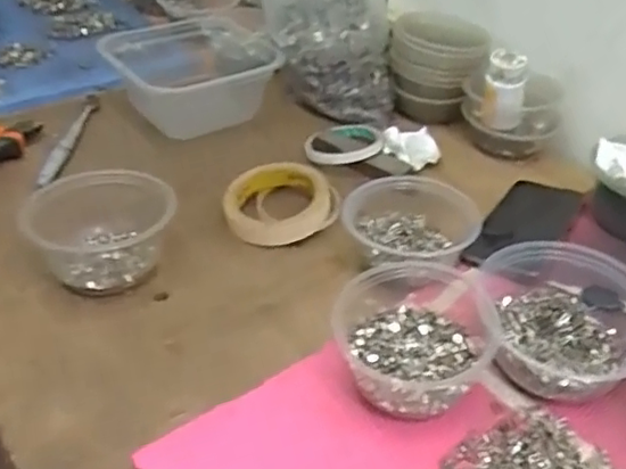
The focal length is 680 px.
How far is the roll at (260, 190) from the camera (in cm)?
66.8
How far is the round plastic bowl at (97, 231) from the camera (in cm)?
57.4
